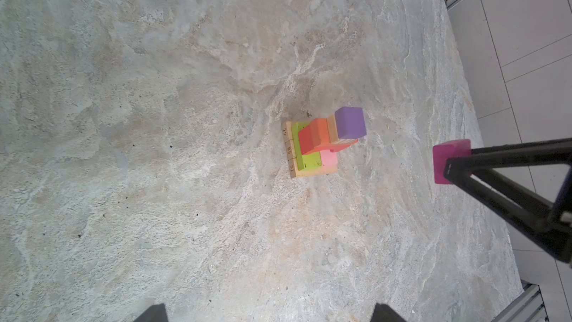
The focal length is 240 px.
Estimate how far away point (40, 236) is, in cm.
21.6
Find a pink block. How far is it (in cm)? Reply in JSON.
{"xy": [456, 147], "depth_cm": 19.3}
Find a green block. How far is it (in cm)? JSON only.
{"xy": [310, 161], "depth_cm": 32.6}
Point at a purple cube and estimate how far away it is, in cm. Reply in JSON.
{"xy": [350, 124], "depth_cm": 26.7}
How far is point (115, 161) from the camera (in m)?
0.250
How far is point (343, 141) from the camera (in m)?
0.281
